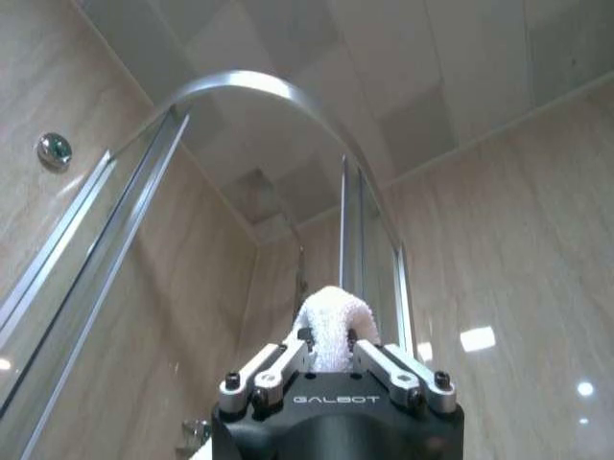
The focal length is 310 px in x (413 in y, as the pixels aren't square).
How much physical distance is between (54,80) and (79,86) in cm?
7.3

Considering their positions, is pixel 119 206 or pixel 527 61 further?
pixel 527 61

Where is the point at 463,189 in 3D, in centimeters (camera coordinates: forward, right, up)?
(118.7, 60.4, 13.1)

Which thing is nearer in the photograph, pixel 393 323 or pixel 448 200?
pixel 393 323

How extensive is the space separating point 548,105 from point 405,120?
525 mm

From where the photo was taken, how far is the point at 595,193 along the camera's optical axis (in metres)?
0.916

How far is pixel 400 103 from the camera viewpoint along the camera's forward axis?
1.198m

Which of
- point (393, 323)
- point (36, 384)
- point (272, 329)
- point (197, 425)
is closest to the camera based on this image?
point (36, 384)

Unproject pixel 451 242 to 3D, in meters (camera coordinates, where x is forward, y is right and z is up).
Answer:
(1.103, 0.515, -0.023)

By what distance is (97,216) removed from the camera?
0.996m

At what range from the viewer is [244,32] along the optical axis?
1.107m

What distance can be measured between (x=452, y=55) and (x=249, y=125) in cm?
79.9

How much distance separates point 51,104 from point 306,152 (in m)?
0.898

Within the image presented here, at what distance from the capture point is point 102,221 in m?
0.998

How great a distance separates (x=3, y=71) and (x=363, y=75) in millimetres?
1126

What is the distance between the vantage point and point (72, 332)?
20.31 inches

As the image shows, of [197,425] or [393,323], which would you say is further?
[197,425]

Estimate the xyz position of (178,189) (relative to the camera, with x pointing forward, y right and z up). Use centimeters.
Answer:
(134.6, -56.4, 14.8)

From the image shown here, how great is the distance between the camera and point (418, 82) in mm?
1146

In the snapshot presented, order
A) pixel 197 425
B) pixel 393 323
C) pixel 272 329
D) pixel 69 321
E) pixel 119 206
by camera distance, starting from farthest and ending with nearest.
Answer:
pixel 272 329
pixel 197 425
pixel 393 323
pixel 119 206
pixel 69 321

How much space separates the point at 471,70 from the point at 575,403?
0.844m

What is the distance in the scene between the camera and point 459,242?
1.087 metres

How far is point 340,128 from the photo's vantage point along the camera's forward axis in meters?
0.922
